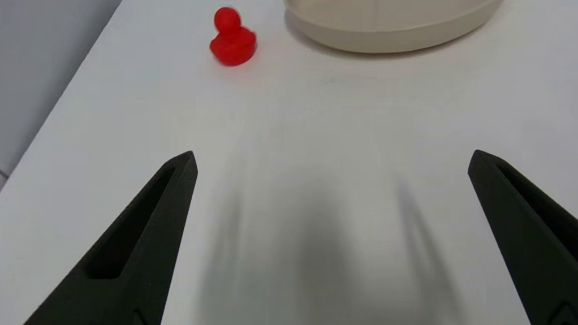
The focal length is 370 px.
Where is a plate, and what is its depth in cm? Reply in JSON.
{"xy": [395, 33], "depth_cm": 29.0}
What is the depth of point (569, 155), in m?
0.216
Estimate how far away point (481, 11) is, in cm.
29.1
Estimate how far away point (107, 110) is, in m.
0.344
